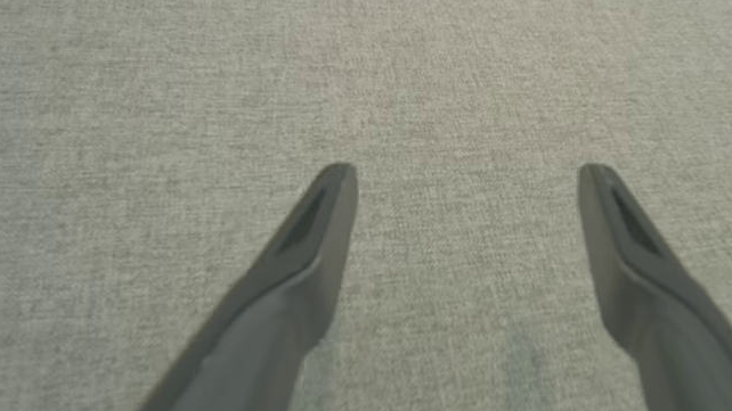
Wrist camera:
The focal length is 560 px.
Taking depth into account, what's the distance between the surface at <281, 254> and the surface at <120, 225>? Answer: 66 mm
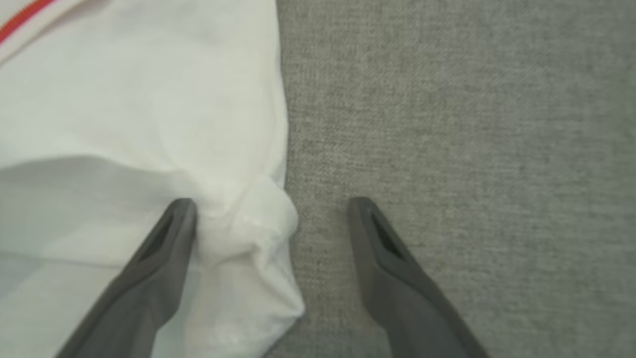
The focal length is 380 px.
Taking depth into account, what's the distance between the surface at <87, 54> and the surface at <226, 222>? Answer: 66 mm
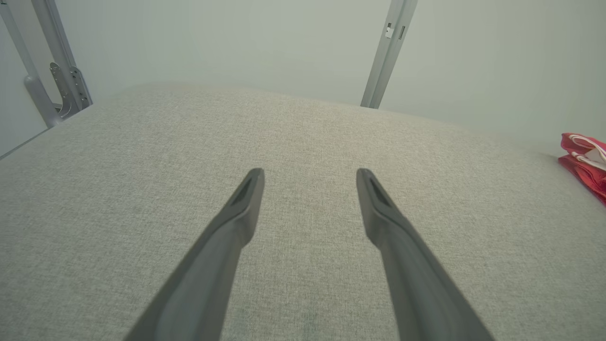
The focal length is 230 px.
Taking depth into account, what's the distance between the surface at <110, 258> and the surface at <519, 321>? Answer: 321 mm
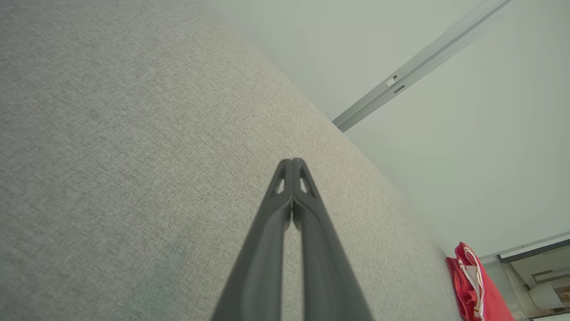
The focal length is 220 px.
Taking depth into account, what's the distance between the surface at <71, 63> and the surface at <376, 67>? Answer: 664 mm
